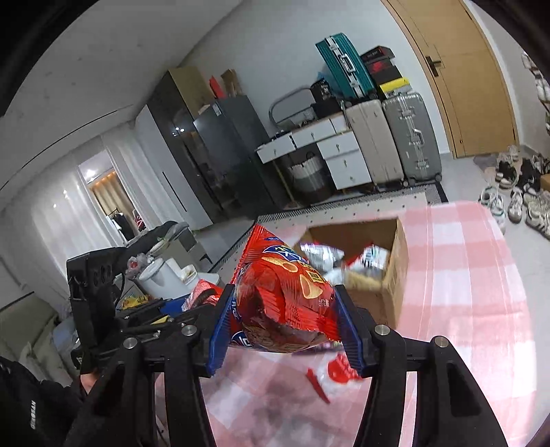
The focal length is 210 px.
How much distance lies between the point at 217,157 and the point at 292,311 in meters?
2.49

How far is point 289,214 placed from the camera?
219.2 centimetres

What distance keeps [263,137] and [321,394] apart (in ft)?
8.14

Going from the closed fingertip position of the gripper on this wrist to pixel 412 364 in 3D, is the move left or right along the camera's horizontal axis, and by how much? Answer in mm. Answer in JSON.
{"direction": "right", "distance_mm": 52}

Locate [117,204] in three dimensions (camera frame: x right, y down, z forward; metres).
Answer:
(-3.620, -0.727, 3.455)

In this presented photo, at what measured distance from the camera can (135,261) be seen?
3.846ft

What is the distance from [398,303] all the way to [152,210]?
11.797 feet

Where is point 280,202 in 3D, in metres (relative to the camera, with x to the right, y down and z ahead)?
(-0.052, -0.404, 2.374)

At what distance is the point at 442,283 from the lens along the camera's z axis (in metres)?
0.28

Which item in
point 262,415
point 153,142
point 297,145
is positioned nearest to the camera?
point 262,415

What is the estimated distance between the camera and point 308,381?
258mm

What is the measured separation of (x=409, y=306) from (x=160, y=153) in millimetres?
3467

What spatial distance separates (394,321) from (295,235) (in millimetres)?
467

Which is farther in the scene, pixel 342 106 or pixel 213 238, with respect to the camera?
pixel 213 238

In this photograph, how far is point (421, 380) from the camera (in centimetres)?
6.0

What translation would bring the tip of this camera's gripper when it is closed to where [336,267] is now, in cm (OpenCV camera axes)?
(9.0, 1.6, 23.2)

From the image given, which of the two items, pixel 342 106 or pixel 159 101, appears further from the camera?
pixel 159 101

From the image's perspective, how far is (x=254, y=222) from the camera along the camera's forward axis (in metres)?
2.47

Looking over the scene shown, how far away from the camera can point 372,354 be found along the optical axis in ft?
0.22

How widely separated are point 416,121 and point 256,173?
1.64 meters

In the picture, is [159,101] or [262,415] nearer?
[262,415]

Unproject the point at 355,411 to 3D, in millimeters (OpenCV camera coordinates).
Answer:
(89, 218, 187)

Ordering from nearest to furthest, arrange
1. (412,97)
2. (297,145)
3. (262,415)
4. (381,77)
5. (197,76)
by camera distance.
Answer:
(262,415), (412,97), (381,77), (297,145), (197,76)

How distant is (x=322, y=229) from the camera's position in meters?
0.43

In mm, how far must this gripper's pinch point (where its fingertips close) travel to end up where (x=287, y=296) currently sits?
29

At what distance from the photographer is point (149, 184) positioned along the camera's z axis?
286.0cm

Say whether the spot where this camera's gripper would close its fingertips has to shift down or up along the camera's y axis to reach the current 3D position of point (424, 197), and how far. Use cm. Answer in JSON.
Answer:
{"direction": "up", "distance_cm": 33.4}
